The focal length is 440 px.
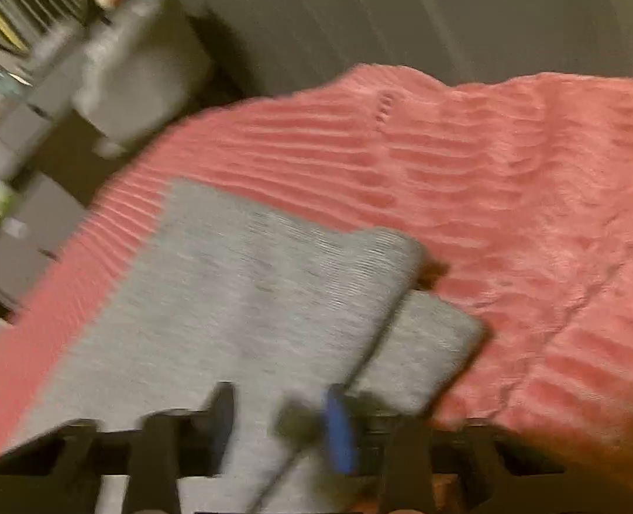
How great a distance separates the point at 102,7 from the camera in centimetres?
144.8

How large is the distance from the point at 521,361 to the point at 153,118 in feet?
4.39

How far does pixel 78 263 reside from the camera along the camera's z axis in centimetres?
47.5

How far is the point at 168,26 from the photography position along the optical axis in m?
1.18

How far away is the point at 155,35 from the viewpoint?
115.1 cm

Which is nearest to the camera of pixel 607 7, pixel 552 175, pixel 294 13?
pixel 552 175

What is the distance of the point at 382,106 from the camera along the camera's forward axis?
0.33 metres

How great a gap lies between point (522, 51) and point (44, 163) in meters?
1.45

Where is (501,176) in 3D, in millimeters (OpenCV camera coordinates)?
(104, -47, 232)

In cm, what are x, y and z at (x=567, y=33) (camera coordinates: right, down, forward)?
(50.2, -45.1, 69.0)

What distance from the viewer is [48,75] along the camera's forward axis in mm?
1190

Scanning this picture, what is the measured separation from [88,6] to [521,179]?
1886 mm

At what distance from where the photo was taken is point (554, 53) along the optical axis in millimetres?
753

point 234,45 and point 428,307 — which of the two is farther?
point 234,45

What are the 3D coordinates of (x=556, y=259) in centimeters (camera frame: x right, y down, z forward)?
(11.0, -0.1, 18.2)

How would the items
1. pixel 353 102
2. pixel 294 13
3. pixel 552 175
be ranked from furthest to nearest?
1. pixel 294 13
2. pixel 353 102
3. pixel 552 175

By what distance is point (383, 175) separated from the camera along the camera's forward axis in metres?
0.29

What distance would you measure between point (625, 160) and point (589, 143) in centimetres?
2.4

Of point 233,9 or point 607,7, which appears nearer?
point 607,7

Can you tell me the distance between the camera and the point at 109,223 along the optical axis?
491 mm

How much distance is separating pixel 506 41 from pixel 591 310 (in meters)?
0.88

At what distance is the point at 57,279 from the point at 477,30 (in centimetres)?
94.1

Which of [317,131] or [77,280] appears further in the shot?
[77,280]
